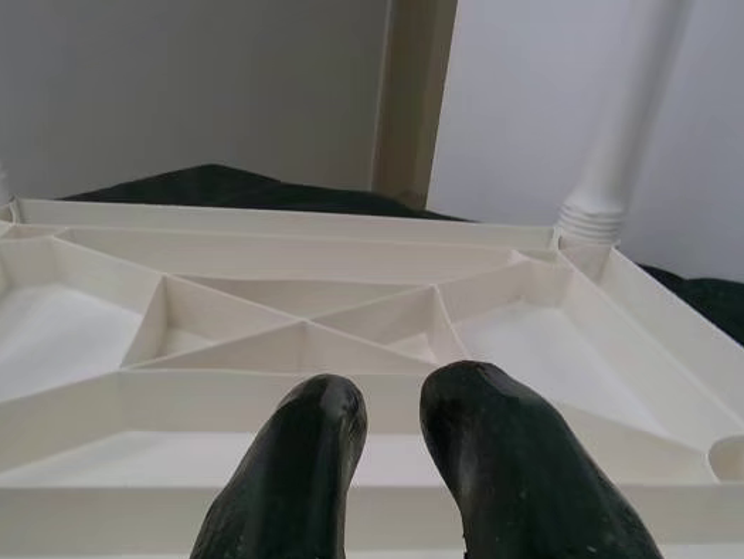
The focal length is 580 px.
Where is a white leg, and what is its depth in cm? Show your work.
Position in the image: (593, 213)
Edge pixels: (602, 112), (649, 127)
Apparent span = sqrt((649 - 602)**2 + (127 - 112)**2) = 49 px
True span ~ 3.1 cm
Distance = focal length * true span / apparent span = 580 * 3.1 / 49 = 36.7 cm
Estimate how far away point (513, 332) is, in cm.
31.2
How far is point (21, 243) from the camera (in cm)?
29.9
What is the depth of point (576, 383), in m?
0.268
